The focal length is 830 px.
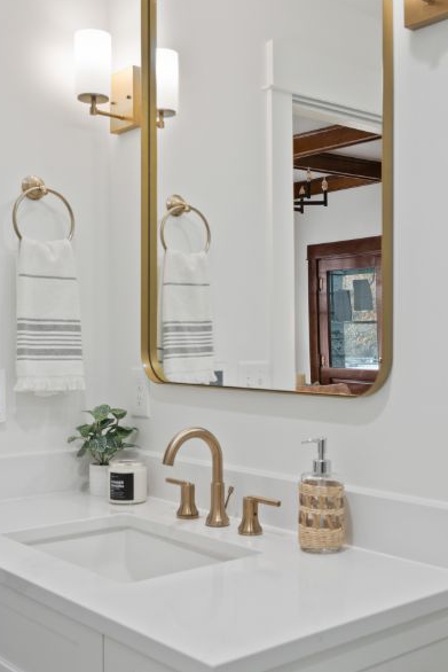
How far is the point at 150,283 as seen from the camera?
206cm

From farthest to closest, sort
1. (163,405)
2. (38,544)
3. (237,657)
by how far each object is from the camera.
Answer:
(163,405) > (38,544) > (237,657)

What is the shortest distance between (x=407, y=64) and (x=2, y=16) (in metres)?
1.06

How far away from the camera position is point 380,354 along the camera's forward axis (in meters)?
1.50

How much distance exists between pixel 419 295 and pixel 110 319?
3.25 feet

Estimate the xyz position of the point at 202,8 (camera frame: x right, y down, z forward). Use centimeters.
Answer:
(-5, -74, 190)

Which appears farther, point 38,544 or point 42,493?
point 42,493

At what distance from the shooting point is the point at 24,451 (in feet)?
6.69

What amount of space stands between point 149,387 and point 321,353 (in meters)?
0.61

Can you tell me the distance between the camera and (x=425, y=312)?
1437mm

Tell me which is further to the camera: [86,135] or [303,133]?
[86,135]

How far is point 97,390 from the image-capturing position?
2.18 m

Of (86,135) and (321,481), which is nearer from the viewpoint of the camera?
(321,481)

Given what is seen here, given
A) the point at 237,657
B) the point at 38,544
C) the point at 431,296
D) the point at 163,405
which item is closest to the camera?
the point at 237,657

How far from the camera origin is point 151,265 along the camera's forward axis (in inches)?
80.9

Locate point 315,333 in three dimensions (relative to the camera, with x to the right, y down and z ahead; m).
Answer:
(0.18, -0.01, 1.60)

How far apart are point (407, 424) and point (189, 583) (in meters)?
0.47

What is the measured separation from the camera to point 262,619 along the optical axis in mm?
1150

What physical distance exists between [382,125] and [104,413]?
983mm

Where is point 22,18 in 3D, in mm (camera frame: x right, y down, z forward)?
(-491, -772, 2053)

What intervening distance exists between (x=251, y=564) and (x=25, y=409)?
33.4 inches

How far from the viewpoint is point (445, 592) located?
1273mm

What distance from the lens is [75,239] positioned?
2.15 metres
